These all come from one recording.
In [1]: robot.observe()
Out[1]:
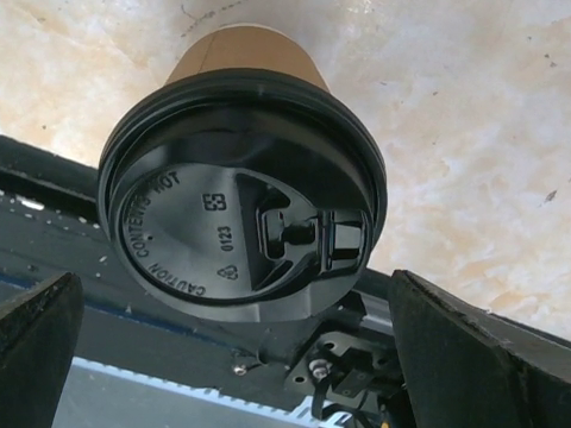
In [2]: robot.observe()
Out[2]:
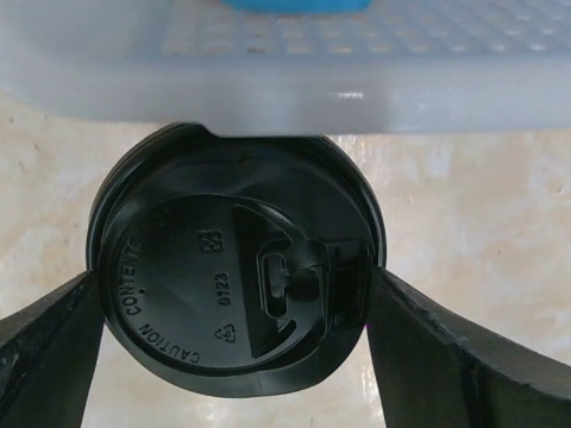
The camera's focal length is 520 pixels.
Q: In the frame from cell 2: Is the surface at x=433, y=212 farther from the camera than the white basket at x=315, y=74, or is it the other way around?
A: The more distant is the surface at x=433, y=212.
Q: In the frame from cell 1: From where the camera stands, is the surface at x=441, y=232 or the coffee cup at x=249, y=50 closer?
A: Looks like the coffee cup at x=249, y=50.
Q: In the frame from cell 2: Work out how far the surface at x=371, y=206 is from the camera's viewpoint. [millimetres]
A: Around 144 mm.
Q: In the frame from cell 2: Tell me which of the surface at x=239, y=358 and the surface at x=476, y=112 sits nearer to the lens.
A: That would be the surface at x=476, y=112.
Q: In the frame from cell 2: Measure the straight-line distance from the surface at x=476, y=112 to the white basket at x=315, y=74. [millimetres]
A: Close to 40 mm.
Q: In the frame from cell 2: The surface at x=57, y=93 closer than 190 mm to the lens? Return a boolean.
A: true
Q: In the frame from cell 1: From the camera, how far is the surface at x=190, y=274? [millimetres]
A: About 160 mm from the camera.
